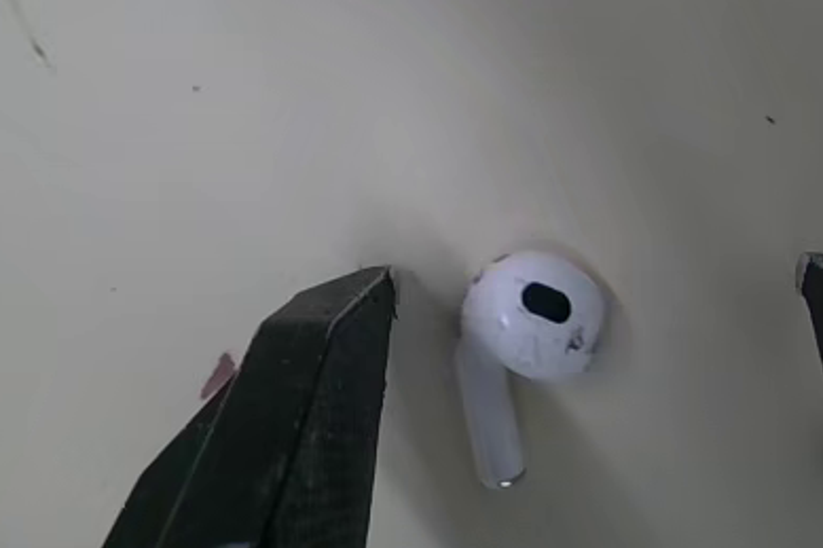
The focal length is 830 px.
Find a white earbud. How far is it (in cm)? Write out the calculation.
Position in the image: (534, 314)
Edges: (468, 428), (567, 261)
Apparent size = sqrt((567 - 468)**2 + (428 - 261)**2) = 194 px
True size ~ 2.5 cm
Depth = focal length * true size / apparent size = 830 * 2.5 / 194 = 10.7 cm
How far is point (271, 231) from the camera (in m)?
0.10
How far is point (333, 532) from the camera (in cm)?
7.6
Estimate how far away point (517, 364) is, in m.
0.10
